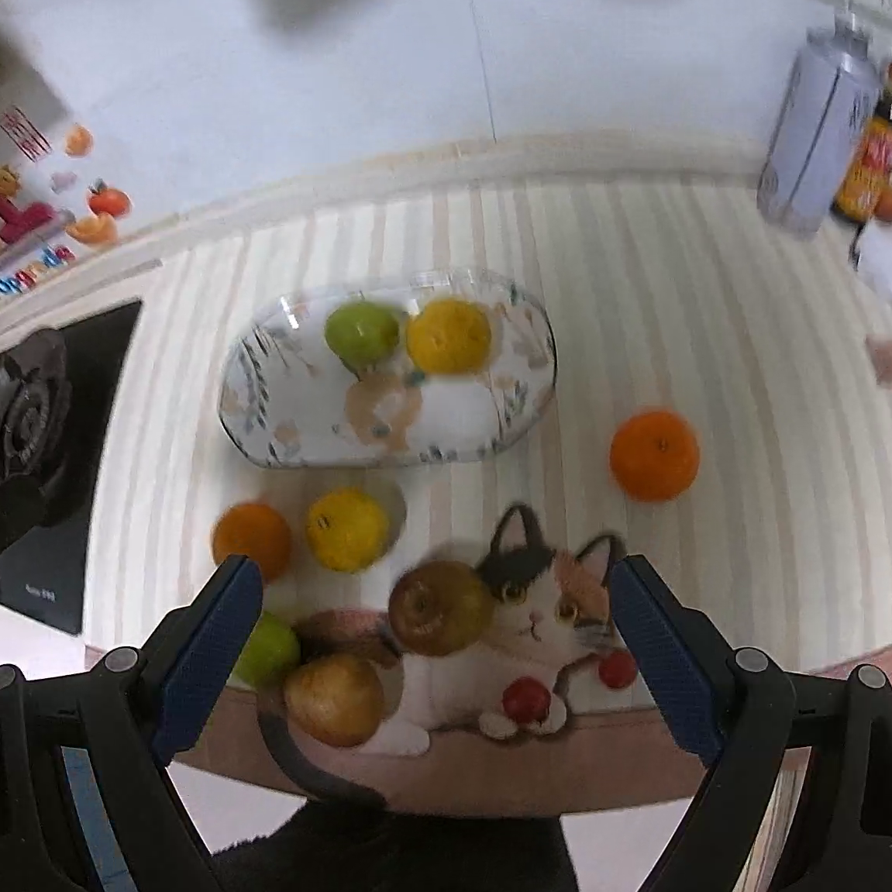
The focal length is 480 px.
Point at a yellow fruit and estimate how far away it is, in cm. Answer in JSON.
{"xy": [449, 337], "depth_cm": 32.1}
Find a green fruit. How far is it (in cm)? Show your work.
Pixel: (362, 333)
Opposite edges: (337, 355), (393, 306)
Span in pixels = sqrt((393 - 337)^2 + (355 - 306)^2) = 74 px
Physical span ≈ 5.7 cm
Distance from the camera = focal length * physical span / span in pixels = 480 * 5.7 / 74 = 37.0 cm
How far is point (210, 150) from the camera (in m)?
0.393
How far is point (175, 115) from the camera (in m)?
0.341
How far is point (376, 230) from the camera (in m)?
0.454
